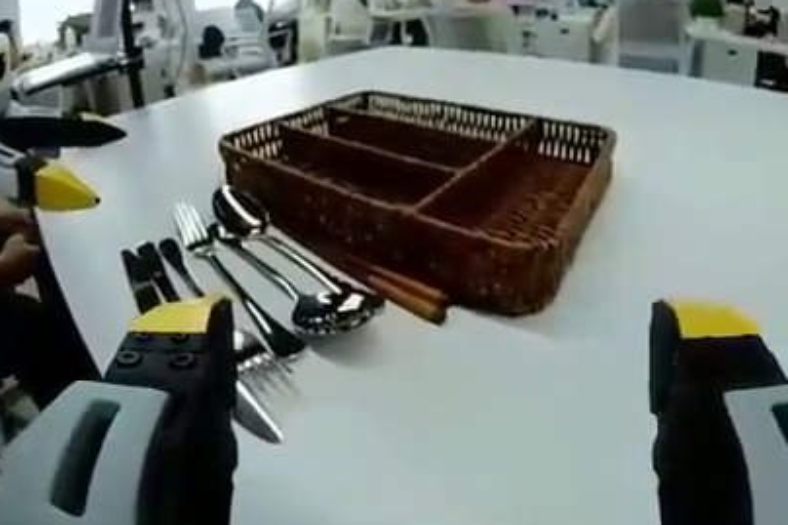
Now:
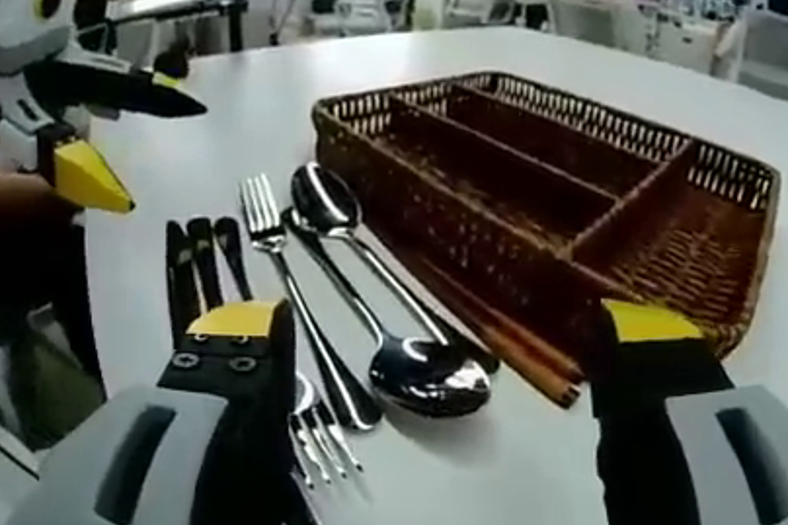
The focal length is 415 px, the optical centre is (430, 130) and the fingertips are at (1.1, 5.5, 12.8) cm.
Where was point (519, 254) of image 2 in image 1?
[383, 219]
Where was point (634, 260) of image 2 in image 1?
[488, 218]
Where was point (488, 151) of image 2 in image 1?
[361, 155]
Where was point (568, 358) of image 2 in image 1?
[434, 289]
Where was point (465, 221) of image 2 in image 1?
[344, 206]
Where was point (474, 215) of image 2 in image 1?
[349, 198]
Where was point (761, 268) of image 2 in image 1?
[584, 206]
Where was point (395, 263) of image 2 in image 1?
[300, 247]
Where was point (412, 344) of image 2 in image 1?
[321, 296]
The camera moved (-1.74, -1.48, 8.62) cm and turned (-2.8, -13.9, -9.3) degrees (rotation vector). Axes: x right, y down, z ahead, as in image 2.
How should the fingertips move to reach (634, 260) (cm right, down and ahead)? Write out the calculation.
Same point in image 1: (488, 218)
Lens distortion: too large to triangulate
Depth by eye: about 24.4 cm
Right of the camera: about 13.7 cm
Down from the camera: about 8.7 cm
Offset = (right, down, depth) - fingertips = (13.7, 8.7, 24.4) - (1.1, 5.5, 12.8) = (12.6, 3.2, 11.6) cm
Between the fingers? no
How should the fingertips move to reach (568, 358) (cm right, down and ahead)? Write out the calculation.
Same point in image 1: (434, 289)
Lens distortion: too large to triangulate
Depth by eye: about 17.3 cm
Right of the camera: about 6.8 cm
Down from the camera: about 11.2 cm
Offset = (right, down, depth) - fingertips = (6.8, 11.2, 17.3) - (1.1, 5.5, 12.8) = (5.7, 5.7, 4.5) cm
Between the fingers? no
